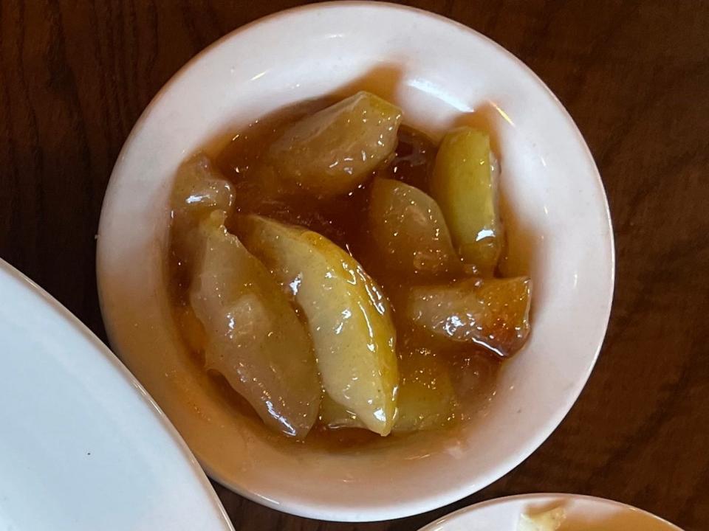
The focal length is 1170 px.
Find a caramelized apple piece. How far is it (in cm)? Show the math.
Position in the image: (241, 310)
Opposite edges: (179, 171), (301, 436)
Size in pixels = √((301 − 179)² + (436 − 171)²) = 292 px
True size ≈ 7.0 cm
Distance from the camera = focal length × true size ÷ size in pixels = 1170 × 7.0 ÷ 292 = 28.0 cm
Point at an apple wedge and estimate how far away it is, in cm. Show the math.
Position in the image: (335, 316)
Opposite edges: (260, 216), (393, 421)
Size in pixels = √((393 − 260)² + (421 − 216)²) = 244 px
True size ≈ 5.9 cm
Distance from the camera = focal length × true size ÷ size in pixels = 1170 × 5.9 ÷ 244 = 28.3 cm
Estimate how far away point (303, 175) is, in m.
0.296
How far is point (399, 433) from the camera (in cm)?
30.0
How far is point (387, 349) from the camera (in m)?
0.285
